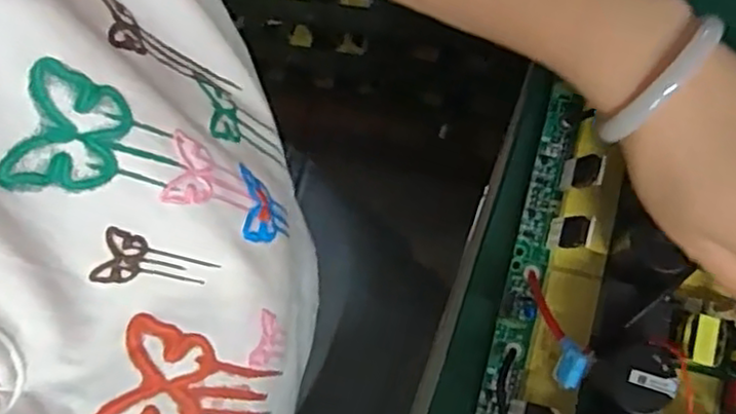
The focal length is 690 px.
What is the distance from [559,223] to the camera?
339 millimetres

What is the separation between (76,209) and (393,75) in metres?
0.70

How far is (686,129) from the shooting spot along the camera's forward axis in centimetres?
24.6

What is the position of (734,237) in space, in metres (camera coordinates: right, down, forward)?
(0.139, 0.012, 0.245)

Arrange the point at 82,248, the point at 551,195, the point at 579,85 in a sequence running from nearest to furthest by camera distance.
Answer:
the point at 82,248
the point at 579,85
the point at 551,195

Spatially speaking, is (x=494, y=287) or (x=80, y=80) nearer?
(x=80, y=80)

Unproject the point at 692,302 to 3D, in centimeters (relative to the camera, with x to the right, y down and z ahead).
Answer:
(15.9, 4.7, 32.0)

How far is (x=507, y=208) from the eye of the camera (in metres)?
0.36

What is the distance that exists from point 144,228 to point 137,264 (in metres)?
0.01

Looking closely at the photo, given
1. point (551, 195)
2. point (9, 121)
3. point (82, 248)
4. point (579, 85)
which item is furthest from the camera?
point (551, 195)

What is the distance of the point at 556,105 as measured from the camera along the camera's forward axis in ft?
1.17

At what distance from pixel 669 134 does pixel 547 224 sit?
0.10 metres

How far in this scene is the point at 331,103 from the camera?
1.01 meters

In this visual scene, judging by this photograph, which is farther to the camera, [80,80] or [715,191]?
[715,191]

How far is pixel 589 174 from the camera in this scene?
325mm

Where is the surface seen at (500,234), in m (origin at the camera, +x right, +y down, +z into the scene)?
(0.070, 0.015, 0.357)

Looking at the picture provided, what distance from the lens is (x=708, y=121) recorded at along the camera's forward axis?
243 millimetres

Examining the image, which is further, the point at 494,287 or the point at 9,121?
the point at 494,287

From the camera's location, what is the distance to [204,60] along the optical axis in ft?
0.94

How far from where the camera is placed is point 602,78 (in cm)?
25.4

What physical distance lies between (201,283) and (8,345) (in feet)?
0.19

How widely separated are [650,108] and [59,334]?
215 mm

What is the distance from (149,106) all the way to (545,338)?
0.21 metres
